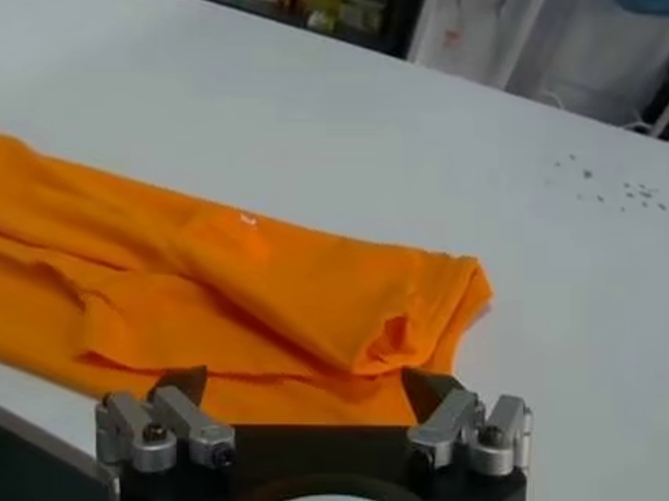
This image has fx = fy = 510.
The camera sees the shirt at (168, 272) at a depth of three hundred eleven millimetres.
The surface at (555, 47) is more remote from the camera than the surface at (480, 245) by one thousand three hundred seventy-seven millimetres.
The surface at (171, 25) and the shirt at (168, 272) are four hundred twenty-eight millimetres apart.
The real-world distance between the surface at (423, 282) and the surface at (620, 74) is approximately one thousand seven hundred eighty-three millimetres.
